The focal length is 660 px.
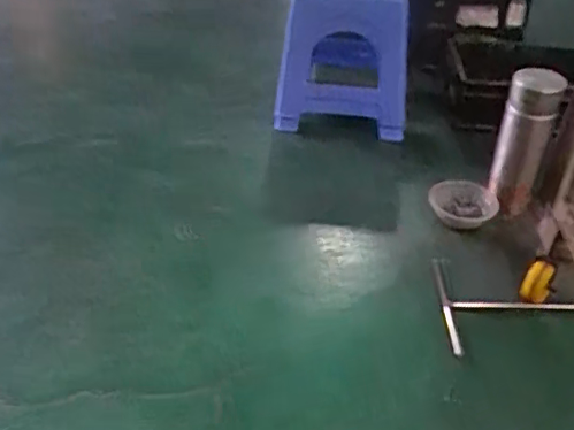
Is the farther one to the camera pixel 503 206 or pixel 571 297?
pixel 503 206

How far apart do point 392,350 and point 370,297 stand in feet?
0.393

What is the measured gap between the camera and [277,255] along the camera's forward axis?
4.009ft

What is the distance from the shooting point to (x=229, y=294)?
106.7cm

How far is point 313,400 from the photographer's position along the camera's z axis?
85.6cm

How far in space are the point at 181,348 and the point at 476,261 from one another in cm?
53.5

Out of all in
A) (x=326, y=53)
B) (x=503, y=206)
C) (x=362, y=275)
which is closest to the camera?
(x=362, y=275)

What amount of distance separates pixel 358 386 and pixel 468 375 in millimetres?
148

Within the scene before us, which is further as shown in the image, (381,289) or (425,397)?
(381,289)

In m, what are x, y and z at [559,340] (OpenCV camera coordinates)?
(0.370, 0.171, 0.880)

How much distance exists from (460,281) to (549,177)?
0.241 metres

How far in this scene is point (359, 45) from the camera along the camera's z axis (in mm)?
1426

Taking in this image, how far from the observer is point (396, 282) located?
3.424 ft

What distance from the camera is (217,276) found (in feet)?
3.752

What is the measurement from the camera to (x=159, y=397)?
0.814 meters

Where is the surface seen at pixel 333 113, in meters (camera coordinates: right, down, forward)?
(0.096, -0.213, 1.374)

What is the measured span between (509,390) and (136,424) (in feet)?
1.538

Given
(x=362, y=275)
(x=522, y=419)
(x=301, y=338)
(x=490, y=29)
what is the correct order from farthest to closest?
(x=490, y=29), (x=362, y=275), (x=301, y=338), (x=522, y=419)

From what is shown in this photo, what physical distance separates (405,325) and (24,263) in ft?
1.974

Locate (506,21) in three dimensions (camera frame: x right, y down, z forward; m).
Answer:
(0.576, -0.508, 1.702)

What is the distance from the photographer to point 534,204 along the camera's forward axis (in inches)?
45.46

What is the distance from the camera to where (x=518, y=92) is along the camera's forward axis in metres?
1.098

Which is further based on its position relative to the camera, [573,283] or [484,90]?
[484,90]
